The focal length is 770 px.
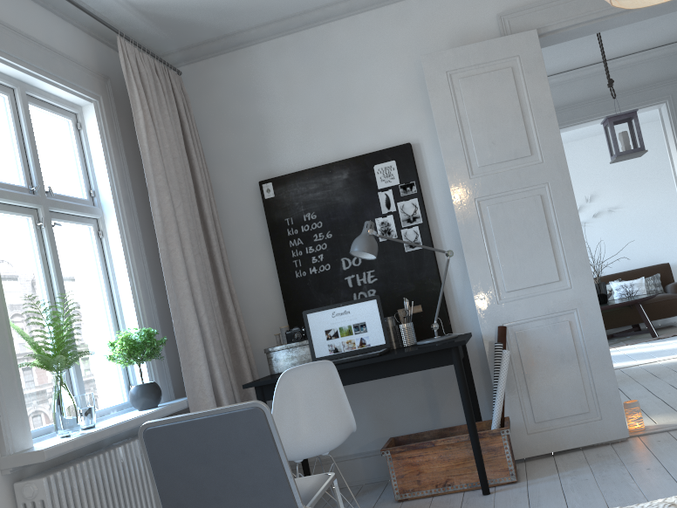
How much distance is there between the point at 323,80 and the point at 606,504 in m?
2.88

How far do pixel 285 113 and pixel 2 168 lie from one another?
1.87 m

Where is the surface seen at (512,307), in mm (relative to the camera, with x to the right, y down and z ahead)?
(968, 299, 4288)

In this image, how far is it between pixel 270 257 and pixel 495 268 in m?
1.37

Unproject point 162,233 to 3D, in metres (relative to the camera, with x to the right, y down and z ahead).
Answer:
(-0.89, -0.10, 3.95)

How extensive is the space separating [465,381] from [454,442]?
0.34 meters

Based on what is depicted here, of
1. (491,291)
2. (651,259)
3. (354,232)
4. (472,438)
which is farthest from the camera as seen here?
(651,259)

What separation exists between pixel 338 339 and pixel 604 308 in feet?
19.2

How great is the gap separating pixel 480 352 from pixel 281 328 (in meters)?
1.16

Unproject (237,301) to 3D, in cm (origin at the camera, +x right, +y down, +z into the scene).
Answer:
(-60, 29, 464)

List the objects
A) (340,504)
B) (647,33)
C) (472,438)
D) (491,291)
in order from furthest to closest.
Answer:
(647,33), (491,291), (472,438), (340,504)

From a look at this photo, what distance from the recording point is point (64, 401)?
3006 mm

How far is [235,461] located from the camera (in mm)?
2279

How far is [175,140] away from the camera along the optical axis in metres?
4.40

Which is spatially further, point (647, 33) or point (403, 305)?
point (647, 33)

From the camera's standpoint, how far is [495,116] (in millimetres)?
4374

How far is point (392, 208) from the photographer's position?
14.9 ft

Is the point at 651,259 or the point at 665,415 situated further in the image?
the point at 651,259

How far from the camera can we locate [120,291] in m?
3.98

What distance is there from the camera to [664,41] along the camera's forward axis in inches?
275

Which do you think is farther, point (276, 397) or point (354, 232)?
point (354, 232)

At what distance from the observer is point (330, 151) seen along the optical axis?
4701mm

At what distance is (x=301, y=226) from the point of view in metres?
4.66
